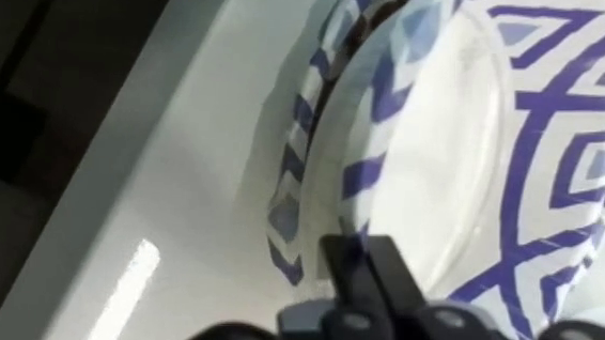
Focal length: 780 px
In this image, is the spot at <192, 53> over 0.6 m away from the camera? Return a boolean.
False
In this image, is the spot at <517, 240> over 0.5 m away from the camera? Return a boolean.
False
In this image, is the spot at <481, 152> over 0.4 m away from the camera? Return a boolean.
False
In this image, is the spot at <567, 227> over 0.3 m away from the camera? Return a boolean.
False
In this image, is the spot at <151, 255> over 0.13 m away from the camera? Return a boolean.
True
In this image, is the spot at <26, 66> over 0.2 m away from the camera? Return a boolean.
True
